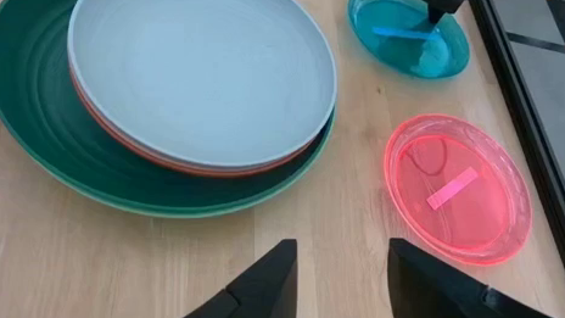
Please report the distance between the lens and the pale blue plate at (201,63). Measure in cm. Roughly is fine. 30 centimetres.
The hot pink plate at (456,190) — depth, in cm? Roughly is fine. 37 centimetres.
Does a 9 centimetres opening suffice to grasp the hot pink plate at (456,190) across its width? No.
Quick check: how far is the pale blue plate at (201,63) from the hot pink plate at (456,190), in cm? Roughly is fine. 25 centimetres.
